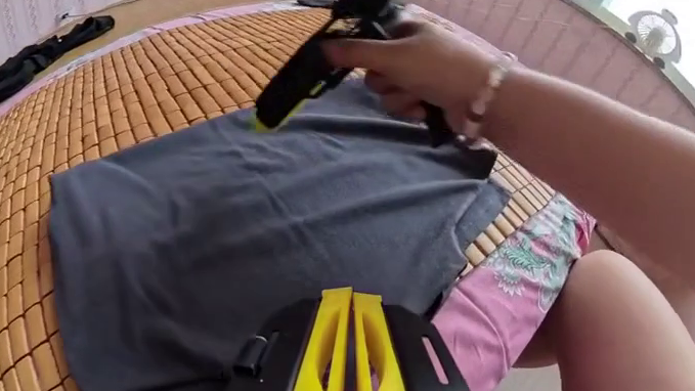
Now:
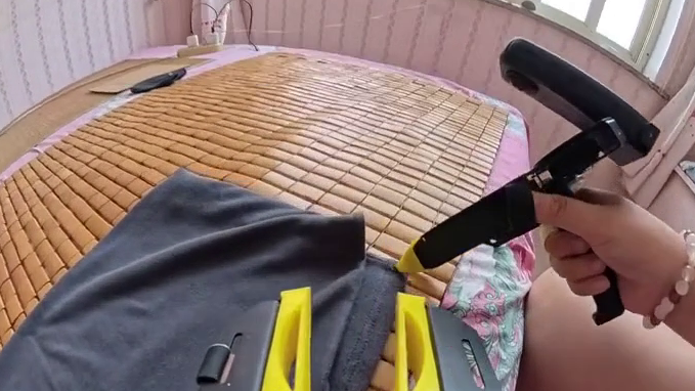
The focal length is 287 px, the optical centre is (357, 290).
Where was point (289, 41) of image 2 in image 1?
[433, 9]
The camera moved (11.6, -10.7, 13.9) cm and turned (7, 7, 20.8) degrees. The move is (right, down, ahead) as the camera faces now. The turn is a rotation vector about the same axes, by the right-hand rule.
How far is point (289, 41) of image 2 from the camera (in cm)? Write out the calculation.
In image 1: (433, 9)
Lens distortion: too large to triangulate
Depth: about 144.3 cm
